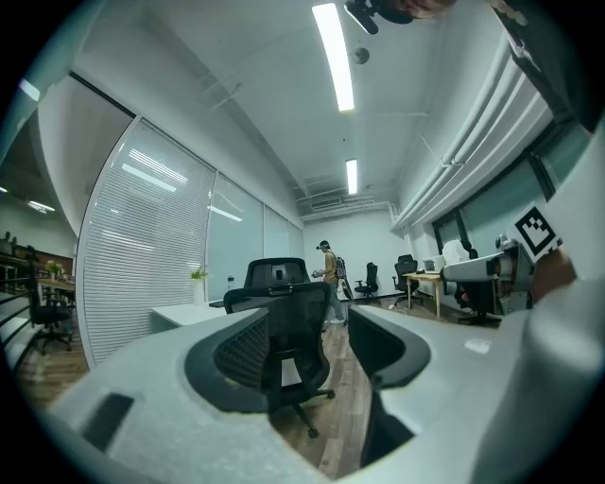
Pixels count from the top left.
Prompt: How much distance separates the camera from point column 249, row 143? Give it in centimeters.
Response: 220.7 centimeters

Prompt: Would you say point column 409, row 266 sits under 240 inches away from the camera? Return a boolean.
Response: True

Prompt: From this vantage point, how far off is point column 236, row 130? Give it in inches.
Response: 73.9 inches

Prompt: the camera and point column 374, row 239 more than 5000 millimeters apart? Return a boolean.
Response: False

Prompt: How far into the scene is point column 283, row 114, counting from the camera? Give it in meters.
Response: 1.758 meters

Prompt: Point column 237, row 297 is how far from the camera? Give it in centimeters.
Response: 56.7 centimeters

